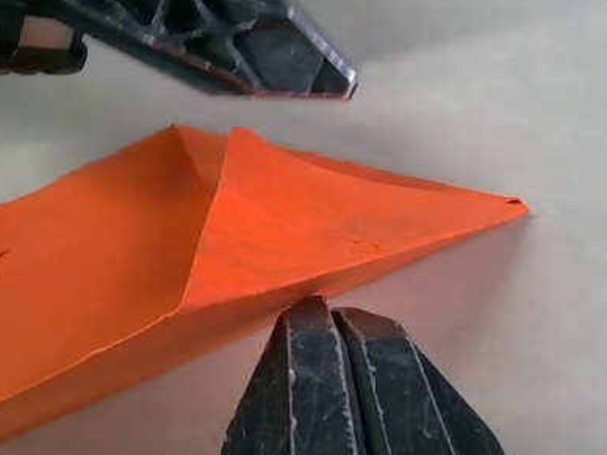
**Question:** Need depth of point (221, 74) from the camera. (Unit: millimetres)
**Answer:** Around 124 millimeters.

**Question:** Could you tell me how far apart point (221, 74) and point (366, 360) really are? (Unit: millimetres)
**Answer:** About 73 millimeters, straight-line.

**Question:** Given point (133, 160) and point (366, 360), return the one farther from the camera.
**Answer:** point (133, 160)

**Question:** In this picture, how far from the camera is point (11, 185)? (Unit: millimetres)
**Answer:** Maybe 182 millimeters.

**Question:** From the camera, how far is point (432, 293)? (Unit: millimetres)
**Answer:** That's 126 millimeters.

